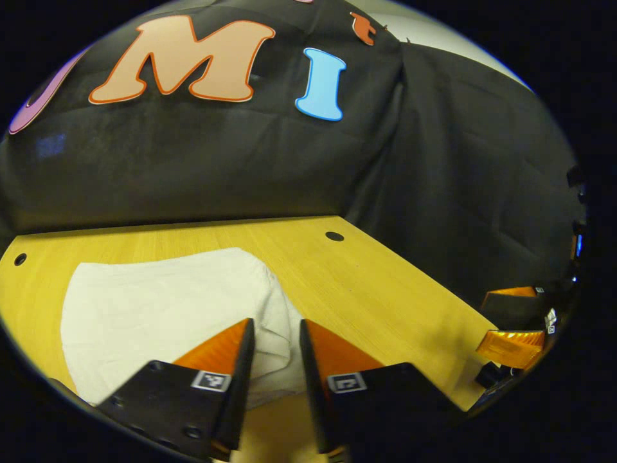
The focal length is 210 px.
Work out how far the surface at (314, 255) is from the camera's viewpoint. I need it in meters. Just the number.
0.466
Find which of the surface at (450, 236) and the surface at (316, 147) lies farther from the camera.
surface at (450, 236)
Distance from camera: which is greater, the surface at (160, 116) or the surface at (409, 187)?
surface at (409, 187)
